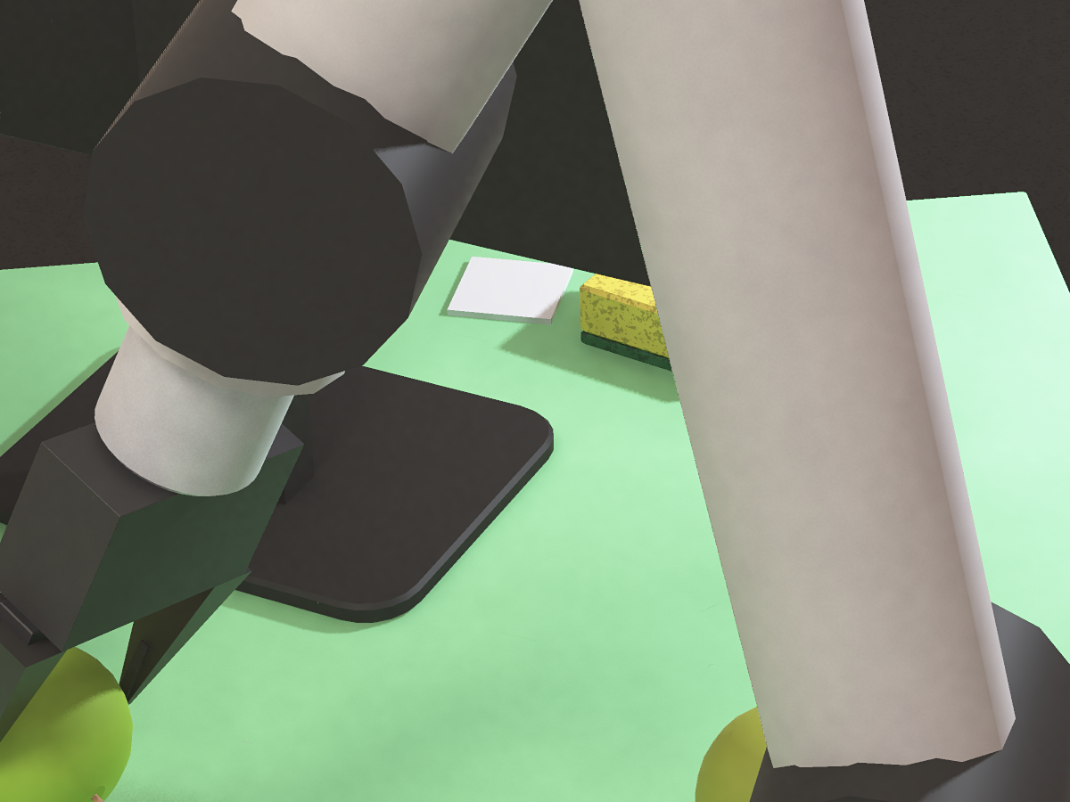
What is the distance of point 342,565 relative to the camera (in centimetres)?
158.7

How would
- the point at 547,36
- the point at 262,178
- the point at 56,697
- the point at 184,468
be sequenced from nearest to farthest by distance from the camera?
the point at 262,178 < the point at 184,468 < the point at 56,697 < the point at 547,36

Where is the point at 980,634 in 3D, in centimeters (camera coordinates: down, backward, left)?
(7.4, -118.4, -14.1)

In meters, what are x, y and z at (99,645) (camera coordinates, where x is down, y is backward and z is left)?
(0.102, -1.560, 0.182)

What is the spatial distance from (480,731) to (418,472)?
176 millimetres

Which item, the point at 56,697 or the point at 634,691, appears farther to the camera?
the point at 634,691

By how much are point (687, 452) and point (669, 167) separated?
0.590m

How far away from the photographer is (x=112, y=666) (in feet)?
5.077

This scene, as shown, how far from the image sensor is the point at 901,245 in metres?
1.118

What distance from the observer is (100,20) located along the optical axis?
5.156ft

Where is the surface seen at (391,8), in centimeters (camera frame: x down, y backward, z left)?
(-11.4, -108.6, 4.2)

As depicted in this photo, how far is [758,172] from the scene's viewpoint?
1.080 meters

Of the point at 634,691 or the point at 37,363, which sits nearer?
the point at 634,691

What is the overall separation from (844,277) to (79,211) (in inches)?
106.44

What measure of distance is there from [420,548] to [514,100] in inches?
8.46

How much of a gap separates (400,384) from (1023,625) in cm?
50.9

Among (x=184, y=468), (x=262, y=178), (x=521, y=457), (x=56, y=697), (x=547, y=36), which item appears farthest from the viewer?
(x=521, y=457)

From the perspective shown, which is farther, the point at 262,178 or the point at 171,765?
the point at 171,765

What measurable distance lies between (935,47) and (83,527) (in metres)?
2.867

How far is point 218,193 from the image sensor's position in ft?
3.676

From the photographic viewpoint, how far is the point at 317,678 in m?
1.536

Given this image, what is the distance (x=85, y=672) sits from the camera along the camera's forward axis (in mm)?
1307

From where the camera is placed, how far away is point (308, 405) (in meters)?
1.624
